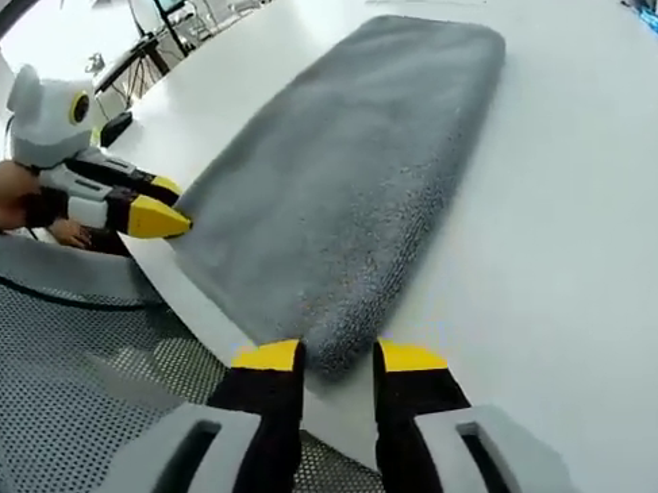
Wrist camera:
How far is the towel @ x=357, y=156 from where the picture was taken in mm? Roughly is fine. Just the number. 176
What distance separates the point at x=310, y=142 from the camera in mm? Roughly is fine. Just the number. 195
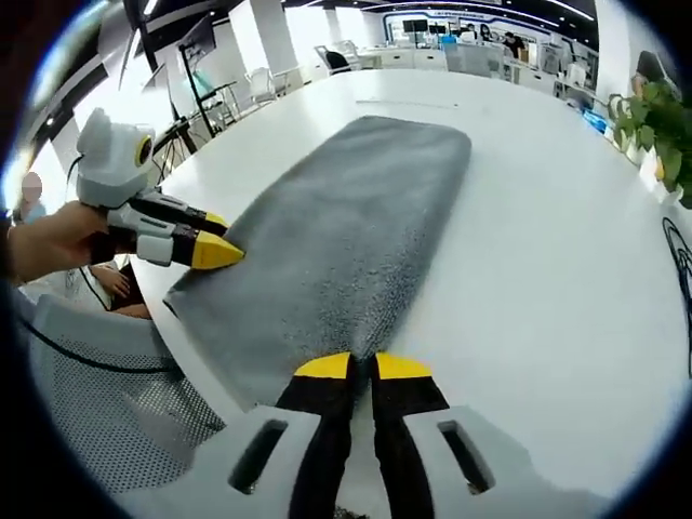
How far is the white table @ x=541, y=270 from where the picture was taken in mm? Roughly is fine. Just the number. 136
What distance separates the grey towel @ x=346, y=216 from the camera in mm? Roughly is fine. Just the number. 185
